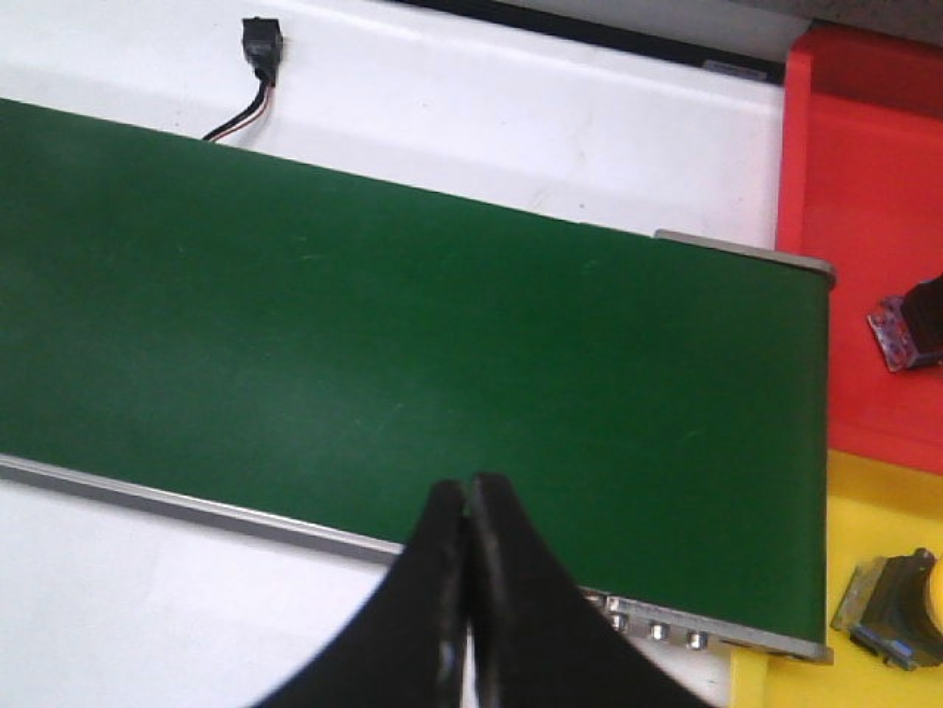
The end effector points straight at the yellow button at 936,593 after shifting 6 inches to the right and 4 inches down.
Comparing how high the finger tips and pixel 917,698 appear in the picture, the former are higher.
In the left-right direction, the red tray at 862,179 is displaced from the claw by 9 inches to the right.
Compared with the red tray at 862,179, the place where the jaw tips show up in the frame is lower.
